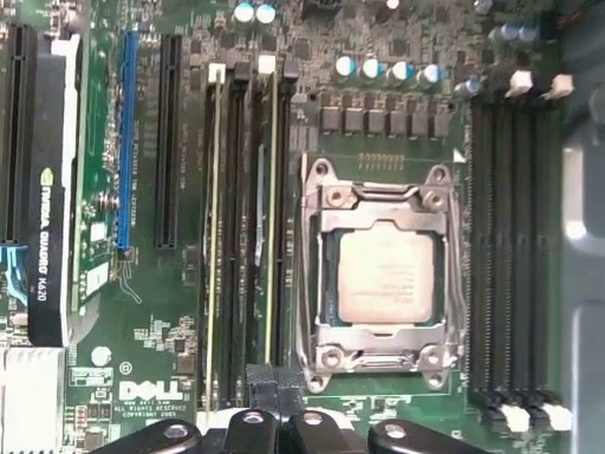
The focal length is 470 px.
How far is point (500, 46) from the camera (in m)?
0.221
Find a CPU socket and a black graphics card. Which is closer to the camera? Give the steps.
CPU socket: pixel (386, 278), depth ~ 20.4 cm
Black graphics card: pixel (46, 189), depth ~ 12.9 cm
Depths: 12.9 < 20.4
Closer: black graphics card
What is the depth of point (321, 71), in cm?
21.1
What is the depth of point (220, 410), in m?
0.198
